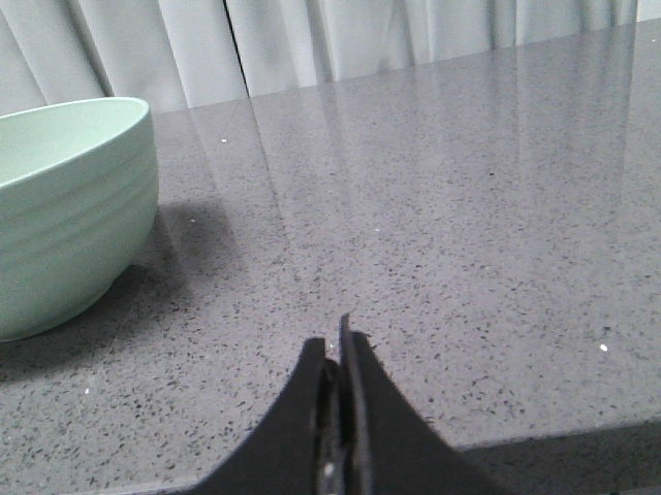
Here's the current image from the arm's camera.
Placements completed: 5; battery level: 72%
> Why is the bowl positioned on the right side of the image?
The bowl is on the left side of the image, not the right.
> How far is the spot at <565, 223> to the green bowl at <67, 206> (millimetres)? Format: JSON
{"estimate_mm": 262}
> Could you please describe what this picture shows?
A pale green bowl sits at the left side of a speckled grey countertop, with a white panelled surface behind it and the dark tips of a gripper in the foreground.
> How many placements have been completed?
Five placements have been completed.
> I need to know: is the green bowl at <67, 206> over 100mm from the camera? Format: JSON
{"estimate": true}
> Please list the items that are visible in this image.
Bowl, speckled countertop, white panelled surface, dark gripper.
